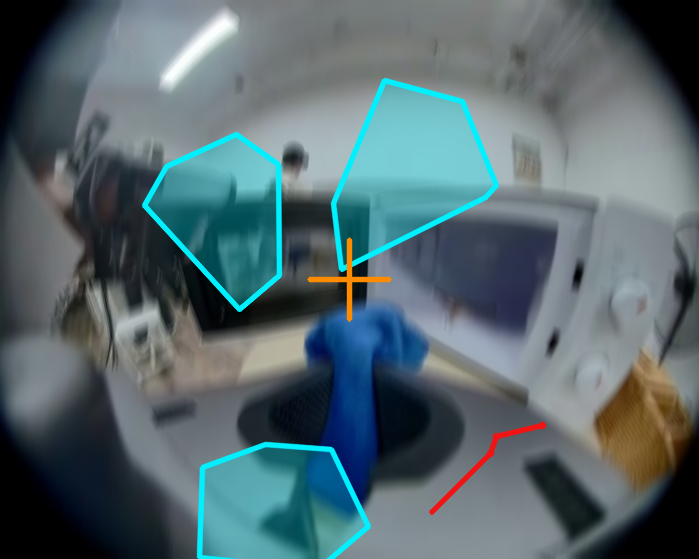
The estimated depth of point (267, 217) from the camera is 24.3 cm.
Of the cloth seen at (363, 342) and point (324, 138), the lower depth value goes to the cloth seen at (363, 342).
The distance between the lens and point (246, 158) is 195.0 cm.
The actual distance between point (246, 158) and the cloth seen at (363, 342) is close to 316.3 cm.
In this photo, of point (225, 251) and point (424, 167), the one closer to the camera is point (225, 251).
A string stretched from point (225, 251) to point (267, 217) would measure 9.1 cm.
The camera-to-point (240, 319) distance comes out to 26.2 cm.
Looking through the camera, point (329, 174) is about 180.3 cm away.
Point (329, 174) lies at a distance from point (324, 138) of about 49.2 cm.
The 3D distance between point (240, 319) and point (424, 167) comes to 207.5 cm.
